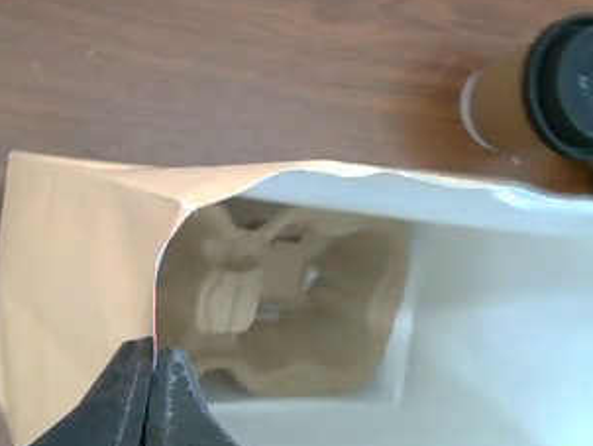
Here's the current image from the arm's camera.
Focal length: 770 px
Could you work out the distance between the spot at [126, 77] and the spot at [291, 93], in centimeters? Use a full sentence. -> The distance from the spot at [126, 77] to the spot at [291, 93] is 11.1 centimeters.
what's the real distance the spot at [411, 10] to the spot at [323, 132]
(in centimeters) Use a full sentence. -> A string stretched from the spot at [411, 10] to the spot at [323, 132] would measure 11.0 centimeters.
What's the distance to the spot at [126, 77] from the camera position, in centimeters? Use a full sentence. -> The camera is separated from the spot at [126, 77] by 47.6 centimeters.
Could you tell me how far apart the spot at [321, 95] and the spot at [340, 154] really are, in centimeters? Use a full sentence. -> Going straight from the spot at [321, 95] to the spot at [340, 154] covers 4.2 centimeters.
Need depth of the spot at [321, 95] from the camera. (in centimeters) Use a full sentence. -> The depth of the spot at [321, 95] is 52.6 centimeters.
Which is closer: the spot at [154, 354], the spot at [323, 132]? Use a full sentence. -> Between the spot at [154, 354] and the spot at [323, 132], the one closer to the camera is the spot at [154, 354].
If I'm looking through this camera, how far away is the spot at [340, 154], in centimeters? Use a full sentence. -> The spot at [340, 154] appears at a camera distance of 53.2 centimeters.
